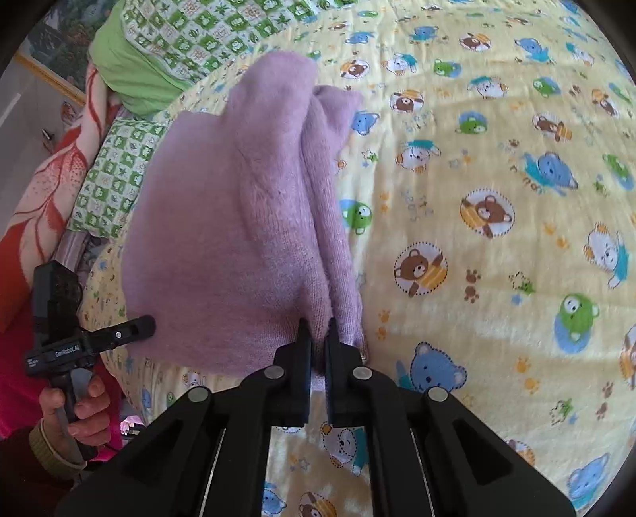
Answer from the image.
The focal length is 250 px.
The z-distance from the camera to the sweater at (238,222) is 12.8 cm.
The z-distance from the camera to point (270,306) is 12.2 cm.
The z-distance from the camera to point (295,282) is 11.2 cm.
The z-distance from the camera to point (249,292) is 12.5 cm.
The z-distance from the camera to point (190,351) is 14.5 cm.
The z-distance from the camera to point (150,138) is 47.5 cm.
